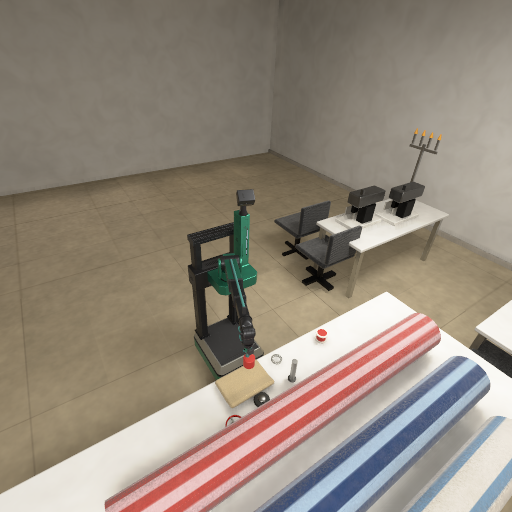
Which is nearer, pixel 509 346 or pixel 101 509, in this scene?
pixel 101 509

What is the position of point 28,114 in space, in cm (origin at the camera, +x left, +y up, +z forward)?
(387.4, 241.0, 542.1)

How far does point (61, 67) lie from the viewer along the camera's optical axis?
5351 millimetres

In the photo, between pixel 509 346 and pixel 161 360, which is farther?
pixel 161 360

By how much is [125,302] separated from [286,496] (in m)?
2.90

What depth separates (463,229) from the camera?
4924 mm

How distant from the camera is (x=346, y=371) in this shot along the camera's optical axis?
1.81 m

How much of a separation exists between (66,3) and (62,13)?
0.16 meters

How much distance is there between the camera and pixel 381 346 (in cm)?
196.8

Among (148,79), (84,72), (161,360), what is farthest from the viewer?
(148,79)

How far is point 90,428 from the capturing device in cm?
251.3

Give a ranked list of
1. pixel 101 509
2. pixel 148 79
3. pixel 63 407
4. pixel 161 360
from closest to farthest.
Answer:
pixel 101 509 < pixel 63 407 < pixel 161 360 < pixel 148 79

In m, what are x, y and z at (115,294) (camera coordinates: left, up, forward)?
(1.668, -0.457, 3.779)

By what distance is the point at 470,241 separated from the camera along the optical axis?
16.039ft

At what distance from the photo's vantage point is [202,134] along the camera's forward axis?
287.00 inches

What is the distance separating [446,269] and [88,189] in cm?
632.5

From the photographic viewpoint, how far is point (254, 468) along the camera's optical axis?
57.31 inches

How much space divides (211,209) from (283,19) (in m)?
4.57

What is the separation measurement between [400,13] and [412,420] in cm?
567.2

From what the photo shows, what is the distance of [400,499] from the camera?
60.82 inches

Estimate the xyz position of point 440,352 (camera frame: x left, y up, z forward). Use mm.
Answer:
(-1324, -693, 2285)

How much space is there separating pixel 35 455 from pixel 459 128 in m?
6.04

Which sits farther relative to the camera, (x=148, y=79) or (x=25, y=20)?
(x=148, y=79)
